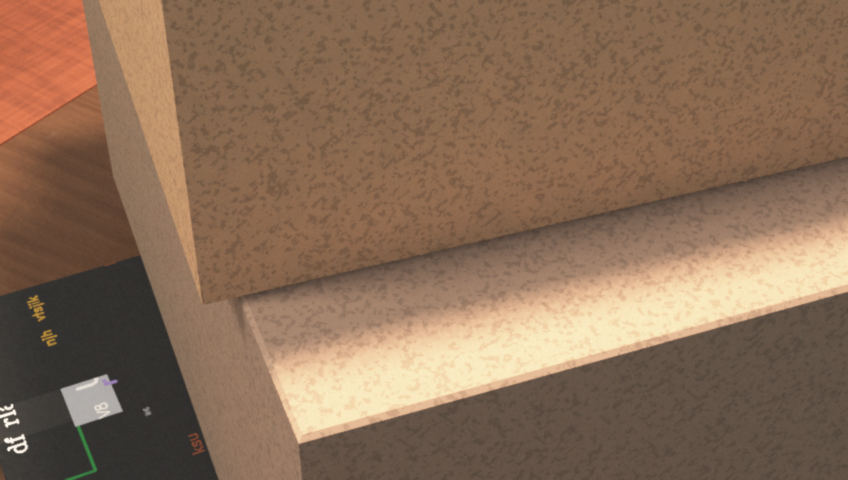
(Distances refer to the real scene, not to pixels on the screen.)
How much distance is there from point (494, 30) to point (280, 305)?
54 millimetres

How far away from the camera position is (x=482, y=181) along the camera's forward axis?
228 millimetres

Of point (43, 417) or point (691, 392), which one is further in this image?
point (43, 417)

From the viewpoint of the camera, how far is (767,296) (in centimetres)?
22.7

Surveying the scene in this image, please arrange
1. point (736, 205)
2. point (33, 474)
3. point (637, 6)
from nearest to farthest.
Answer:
1. point (637, 6)
2. point (736, 205)
3. point (33, 474)

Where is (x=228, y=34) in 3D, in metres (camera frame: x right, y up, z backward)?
(-0.026, 0.027, -0.196)

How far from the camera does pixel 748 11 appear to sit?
0.225m

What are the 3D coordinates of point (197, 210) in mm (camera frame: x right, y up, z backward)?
(-33, 4, -213)

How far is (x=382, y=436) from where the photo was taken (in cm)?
21.1

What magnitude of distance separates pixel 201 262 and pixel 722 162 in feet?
0.287

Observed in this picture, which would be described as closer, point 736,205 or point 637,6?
point 637,6

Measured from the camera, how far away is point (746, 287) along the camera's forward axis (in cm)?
22.9

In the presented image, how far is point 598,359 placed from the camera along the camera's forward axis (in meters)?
0.218

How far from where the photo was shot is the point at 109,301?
1.212 ft

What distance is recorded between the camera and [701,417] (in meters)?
0.236

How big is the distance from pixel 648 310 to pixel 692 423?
2.4 cm

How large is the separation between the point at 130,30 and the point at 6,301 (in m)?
0.150

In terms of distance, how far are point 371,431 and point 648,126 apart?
67 millimetres

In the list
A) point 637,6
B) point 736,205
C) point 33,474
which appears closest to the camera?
point 637,6

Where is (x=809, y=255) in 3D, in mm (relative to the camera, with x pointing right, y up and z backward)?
(62, -2, -235)

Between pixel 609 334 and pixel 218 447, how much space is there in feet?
0.383

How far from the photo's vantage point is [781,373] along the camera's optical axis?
237mm
